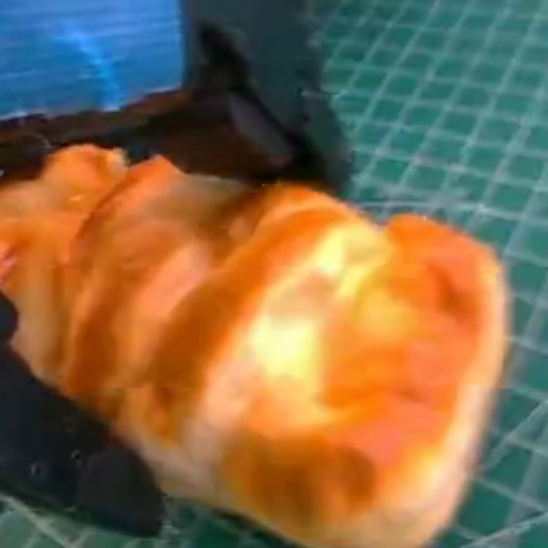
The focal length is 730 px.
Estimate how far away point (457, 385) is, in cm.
10.9
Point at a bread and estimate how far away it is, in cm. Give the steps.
Location: (294, 353)
Edges: (176, 494), (256, 188)
Size in the image = √((256 - 176)² + (494 - 188)²) = 316 px
True size ≈ 5.2 cm
Depth = focal length × true size / size in the image = 730 × 5.2 / 316 = 12.0 cm
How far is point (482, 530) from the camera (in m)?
0.12
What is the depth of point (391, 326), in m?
0.12
